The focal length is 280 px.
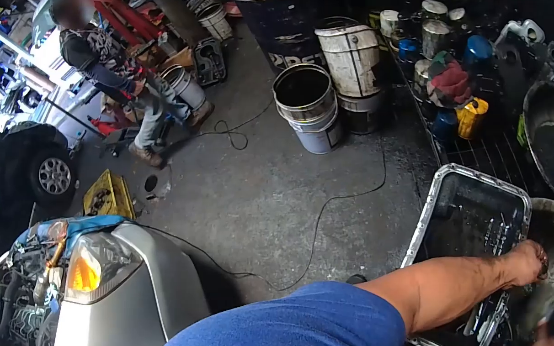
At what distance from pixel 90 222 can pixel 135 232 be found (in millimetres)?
226

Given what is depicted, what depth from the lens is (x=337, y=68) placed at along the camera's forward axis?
1.234 meters

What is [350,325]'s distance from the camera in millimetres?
198

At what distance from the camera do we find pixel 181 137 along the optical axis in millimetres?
2209

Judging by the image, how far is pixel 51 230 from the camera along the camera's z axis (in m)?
0.938

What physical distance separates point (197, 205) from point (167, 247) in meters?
0.852

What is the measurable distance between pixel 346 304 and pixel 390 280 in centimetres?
8.0

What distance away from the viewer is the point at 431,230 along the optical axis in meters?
0.556

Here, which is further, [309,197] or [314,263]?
[309,197]

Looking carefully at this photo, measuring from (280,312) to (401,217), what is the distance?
4.444 feet

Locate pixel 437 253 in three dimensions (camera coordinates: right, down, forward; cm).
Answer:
(36.8, 16.8, 54.4)

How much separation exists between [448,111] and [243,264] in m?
1.298

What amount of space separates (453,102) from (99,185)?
2.577 metres

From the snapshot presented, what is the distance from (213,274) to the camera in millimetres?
1566

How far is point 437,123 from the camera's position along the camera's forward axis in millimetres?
768

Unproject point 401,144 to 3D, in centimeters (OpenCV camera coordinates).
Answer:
(71.8, -17.8, 151.1)

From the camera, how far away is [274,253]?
152.2 centimetres

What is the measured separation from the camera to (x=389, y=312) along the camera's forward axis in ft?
0.744

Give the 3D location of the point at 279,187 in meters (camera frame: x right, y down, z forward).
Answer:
(0.018, 0.087, 1.711)
